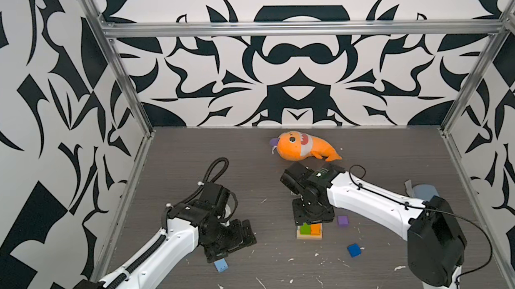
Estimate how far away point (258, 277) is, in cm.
87.0
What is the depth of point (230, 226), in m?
0.775
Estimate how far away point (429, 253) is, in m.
0.492
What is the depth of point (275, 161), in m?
1.116
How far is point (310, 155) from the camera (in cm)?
110.2
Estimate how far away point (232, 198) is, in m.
0.729
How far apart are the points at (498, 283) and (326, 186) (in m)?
0.636
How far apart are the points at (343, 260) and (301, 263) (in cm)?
11.8
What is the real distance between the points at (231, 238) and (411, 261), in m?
0.405
